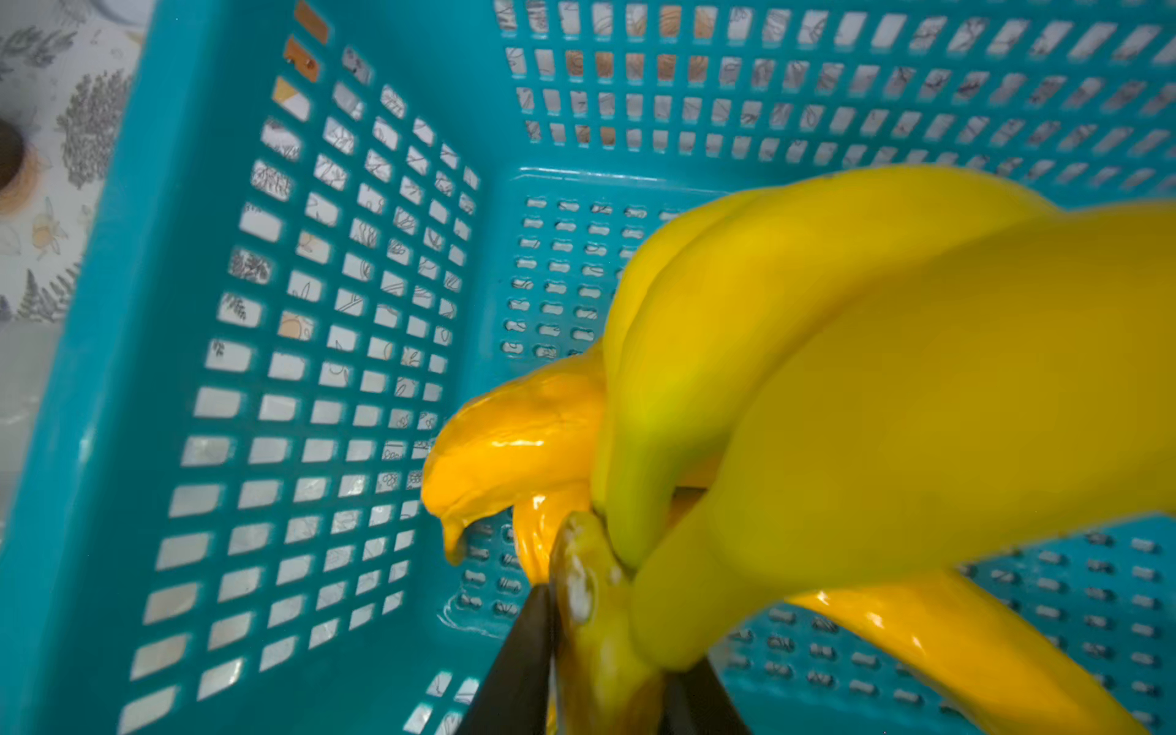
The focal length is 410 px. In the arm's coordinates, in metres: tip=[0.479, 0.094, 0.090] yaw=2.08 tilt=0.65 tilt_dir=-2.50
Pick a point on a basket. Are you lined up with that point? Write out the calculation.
Basket: at (159, 192)
Spot straight below the gripper: (596, 605)
Error right in the image ≈ -0.090 m
Error up in the image ≈ 0.082 m
Image right, in the arm's axes = (cos(yaw), sin(yaw)) = (cos(2.08), sin(2.08)) = (-0.487, 0.873)
Image up, in the arm's axes = (-sin(yaw), cos(yaw)) = (-0.873, -0.487)
Move = error right × image right + error up × image up = -0.090 × (-0.487, 0.873) + 0.082 × (-0.873, -0.487) = (-0.028, -0.119) m
Goal = tip + move = (0.479, 0.094) + (-0.028, -0.119) = (0.451, -0.025) m
Length of the move = √((-0.028)² + (-0.119)²) = 0.122 m
Lined up (within 0.02 m)? 0.122 ≥ 0.02, so no
